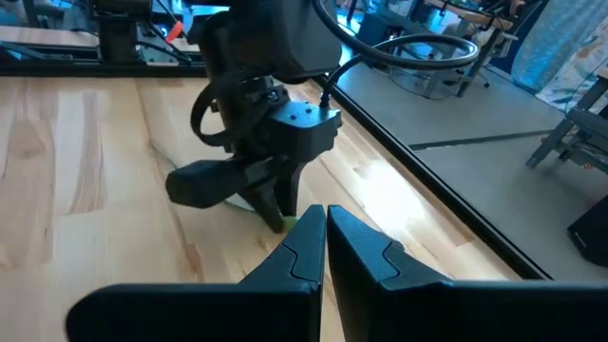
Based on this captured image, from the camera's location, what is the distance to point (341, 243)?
0.083m

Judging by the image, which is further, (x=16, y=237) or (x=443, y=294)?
(x=16, y=237)

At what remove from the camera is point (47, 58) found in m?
0.436

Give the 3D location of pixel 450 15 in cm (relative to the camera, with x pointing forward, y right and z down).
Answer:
(294.1, 143.0, -146.2)

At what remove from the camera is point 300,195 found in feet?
1.255

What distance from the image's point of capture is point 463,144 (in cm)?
248.8

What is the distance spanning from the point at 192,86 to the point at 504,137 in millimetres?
3071

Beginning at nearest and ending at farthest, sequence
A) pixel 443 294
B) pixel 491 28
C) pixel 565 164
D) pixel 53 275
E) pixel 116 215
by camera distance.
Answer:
pixel 443 294, pixel 53 275, pixel 116 215, pixel 565 164, pixel 491 28

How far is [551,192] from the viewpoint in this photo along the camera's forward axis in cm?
221.8

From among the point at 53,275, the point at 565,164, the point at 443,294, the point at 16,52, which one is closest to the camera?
the point at 443,294

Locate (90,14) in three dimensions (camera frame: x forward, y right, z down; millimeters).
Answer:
(431, -298, -216)

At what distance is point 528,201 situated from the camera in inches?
80.88

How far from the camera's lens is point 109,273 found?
25.4 cm

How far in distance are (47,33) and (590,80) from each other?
15.907ft

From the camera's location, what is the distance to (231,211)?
1.102ft

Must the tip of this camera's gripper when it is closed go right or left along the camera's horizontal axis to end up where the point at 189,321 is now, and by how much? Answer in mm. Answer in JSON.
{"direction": "left", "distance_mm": 23}

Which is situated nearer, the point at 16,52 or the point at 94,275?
the point at 94,275

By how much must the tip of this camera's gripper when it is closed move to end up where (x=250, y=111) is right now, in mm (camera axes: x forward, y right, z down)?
(148, -53, -65)

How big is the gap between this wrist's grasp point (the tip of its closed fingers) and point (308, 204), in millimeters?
265

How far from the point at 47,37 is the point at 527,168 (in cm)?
293.5

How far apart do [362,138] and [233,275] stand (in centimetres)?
32.9

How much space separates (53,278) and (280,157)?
20.4 cm

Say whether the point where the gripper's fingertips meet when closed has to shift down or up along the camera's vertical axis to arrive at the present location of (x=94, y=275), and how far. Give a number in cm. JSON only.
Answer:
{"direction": "down", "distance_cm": 6.9}

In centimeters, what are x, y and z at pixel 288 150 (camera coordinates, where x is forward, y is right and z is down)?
(25.9, -1.1, -1.5)

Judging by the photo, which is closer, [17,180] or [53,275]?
[53,275]

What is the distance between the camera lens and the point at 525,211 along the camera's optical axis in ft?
6.458

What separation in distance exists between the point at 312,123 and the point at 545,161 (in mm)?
3114
